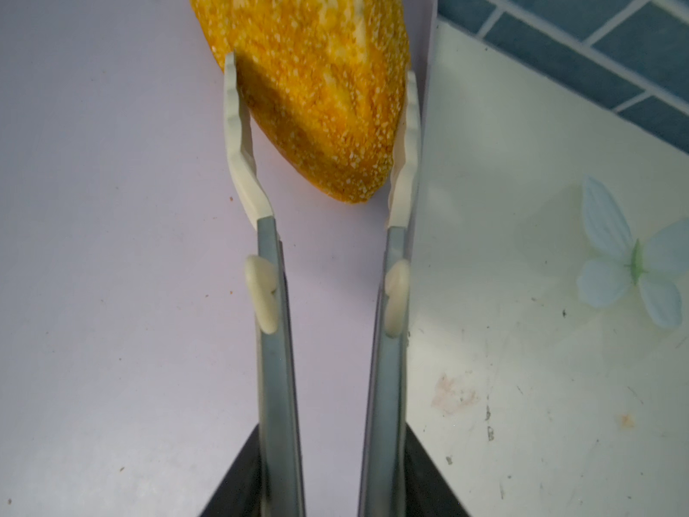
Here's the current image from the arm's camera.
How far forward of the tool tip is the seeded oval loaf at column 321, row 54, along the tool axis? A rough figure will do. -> 9 centimetres.
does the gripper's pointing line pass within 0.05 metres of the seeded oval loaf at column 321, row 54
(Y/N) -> N.
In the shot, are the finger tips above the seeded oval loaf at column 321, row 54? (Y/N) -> N.
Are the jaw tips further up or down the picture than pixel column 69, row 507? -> Up.
